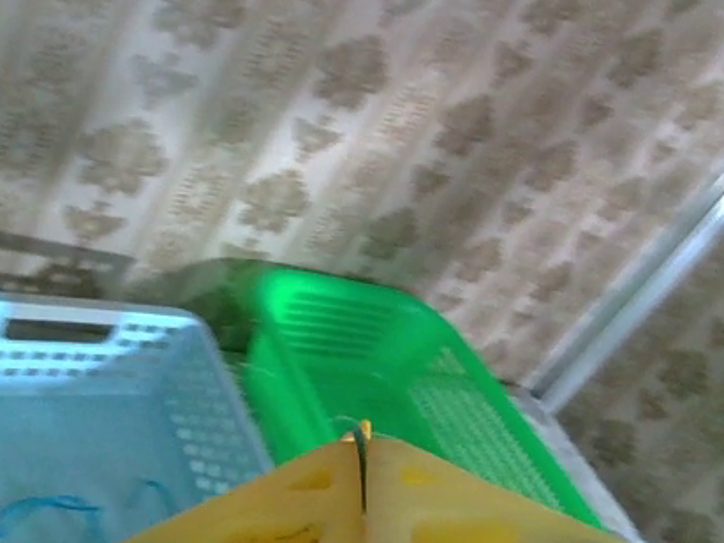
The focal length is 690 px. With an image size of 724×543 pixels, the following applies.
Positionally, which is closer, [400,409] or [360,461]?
[360,461]

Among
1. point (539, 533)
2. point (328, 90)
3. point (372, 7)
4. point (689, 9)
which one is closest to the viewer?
point (539, 533)

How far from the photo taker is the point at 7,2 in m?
0.418

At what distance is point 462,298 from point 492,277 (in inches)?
1.71

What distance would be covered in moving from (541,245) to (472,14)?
1.106ft

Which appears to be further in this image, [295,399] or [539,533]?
[295,399]

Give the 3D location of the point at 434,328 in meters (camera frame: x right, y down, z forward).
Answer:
(0.079, 0.061, 0.756)

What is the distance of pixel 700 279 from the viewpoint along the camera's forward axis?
2.947ft

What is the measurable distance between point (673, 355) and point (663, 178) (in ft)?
0.784

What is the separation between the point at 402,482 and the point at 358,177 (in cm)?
56.4

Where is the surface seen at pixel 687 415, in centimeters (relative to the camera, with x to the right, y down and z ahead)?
(41.3, 18.1, 88.3)

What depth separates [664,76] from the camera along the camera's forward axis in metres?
0.713

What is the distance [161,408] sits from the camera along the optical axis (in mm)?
552

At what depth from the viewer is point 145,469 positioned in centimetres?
50.7

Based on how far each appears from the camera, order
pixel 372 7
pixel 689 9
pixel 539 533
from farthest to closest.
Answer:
pixel 689 9 → pixel 372 7 → pixel 539 533

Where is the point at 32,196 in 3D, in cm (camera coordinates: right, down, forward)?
(-24.9, -5.7, 51.2)

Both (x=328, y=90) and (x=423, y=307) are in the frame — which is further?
(x=423, y=307)

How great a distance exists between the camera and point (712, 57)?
0.726m

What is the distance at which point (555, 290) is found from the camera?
2.938 feet

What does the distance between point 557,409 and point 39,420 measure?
0.745 m

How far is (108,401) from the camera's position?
53.6cm

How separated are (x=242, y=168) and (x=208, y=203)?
0.042 metres

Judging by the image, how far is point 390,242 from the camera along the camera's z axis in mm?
707
